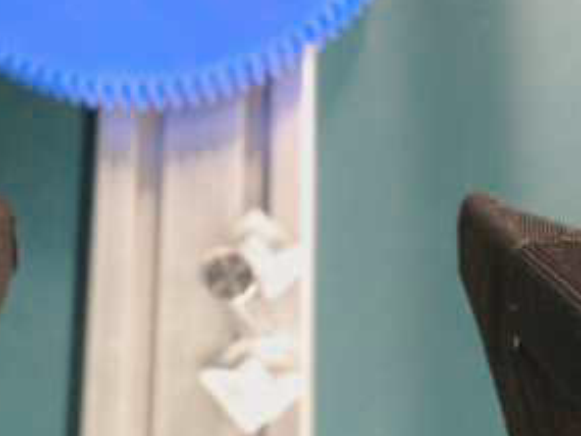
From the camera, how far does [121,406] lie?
0.346 metres

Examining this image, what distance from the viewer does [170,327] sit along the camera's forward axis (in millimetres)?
349

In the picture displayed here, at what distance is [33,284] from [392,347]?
0.345ft

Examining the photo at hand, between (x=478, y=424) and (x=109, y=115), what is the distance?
133mm

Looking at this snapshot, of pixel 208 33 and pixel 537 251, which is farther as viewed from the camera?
pixel 208 33

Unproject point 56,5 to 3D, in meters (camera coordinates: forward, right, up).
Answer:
(0.346, -0.063, 0.057)

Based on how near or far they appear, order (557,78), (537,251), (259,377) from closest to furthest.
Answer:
(537,251), (259,377), (557,78)

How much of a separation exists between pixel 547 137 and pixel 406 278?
5.9cm

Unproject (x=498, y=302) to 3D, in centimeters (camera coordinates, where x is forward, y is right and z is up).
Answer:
(14.9, 2.4, -1.0)

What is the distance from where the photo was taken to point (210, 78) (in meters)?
0.343

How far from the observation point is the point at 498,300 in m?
0.149

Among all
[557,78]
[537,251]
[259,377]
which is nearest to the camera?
[537,251]

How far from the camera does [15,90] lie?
0.396 meters

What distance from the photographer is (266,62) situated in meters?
0.344

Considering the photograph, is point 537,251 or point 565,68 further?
point 565,68

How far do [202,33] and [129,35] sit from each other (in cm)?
2.0

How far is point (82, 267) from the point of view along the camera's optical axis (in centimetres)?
37.7

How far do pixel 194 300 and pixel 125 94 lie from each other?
58 mm

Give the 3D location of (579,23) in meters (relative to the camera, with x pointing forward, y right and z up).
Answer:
(0.389, 0.087, 0.058)

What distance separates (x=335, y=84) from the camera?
0.388 meters

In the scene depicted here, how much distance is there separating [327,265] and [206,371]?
0.053m

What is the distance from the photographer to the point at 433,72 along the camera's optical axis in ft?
1.269
